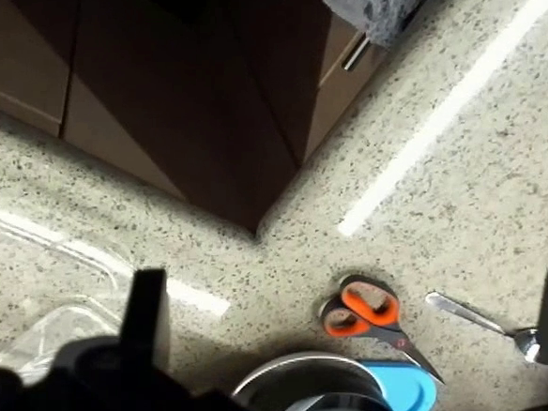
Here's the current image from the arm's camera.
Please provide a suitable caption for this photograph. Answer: Scissors, a spoon and a metal pot are seen from above on a sunlit, speckled kitchen countertop.
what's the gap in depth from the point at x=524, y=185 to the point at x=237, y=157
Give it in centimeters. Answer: 18.8
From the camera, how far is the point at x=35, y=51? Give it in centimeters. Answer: 72.6
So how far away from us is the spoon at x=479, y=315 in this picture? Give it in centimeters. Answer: 72.1
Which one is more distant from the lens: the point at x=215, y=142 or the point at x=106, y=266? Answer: point at x=215, y=142
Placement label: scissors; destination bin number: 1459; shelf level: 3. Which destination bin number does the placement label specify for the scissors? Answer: The placement label specifies destination bin number 1459.
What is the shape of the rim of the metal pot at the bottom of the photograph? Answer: Round
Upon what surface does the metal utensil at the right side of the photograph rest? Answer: On the speckled countertop
